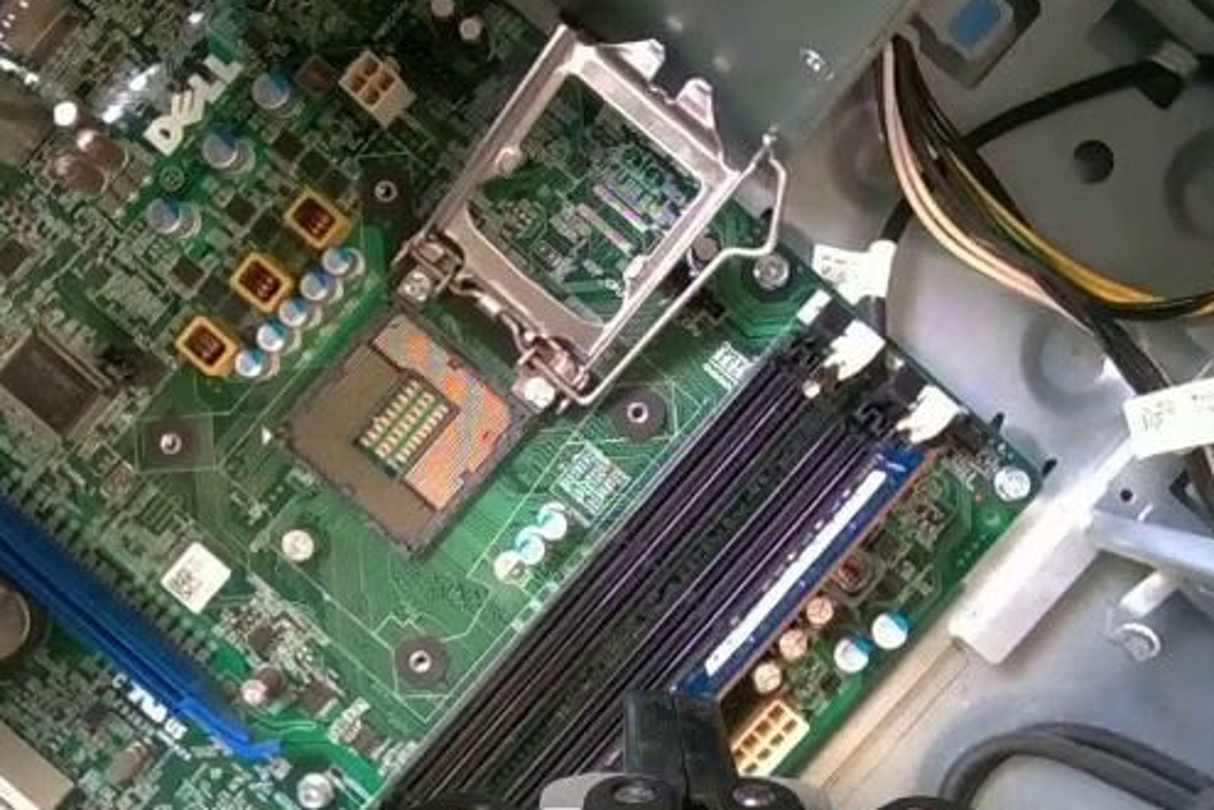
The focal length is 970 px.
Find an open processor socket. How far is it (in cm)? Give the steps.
Location: (408, 418)
Edges: (336, 368), (477, 490)
Span in pixels = √((477 - 336)² + (490 - 368)²) = 186 px
True span ≈ 4.1 cm
Depth = focal length · true span / span in pixels = 970 · 4.1 / 186 = 21.4 cm
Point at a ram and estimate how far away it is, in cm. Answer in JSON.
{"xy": [813, 565], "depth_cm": 19.2}
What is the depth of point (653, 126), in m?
0.19
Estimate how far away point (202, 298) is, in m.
0.22
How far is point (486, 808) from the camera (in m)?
0.11
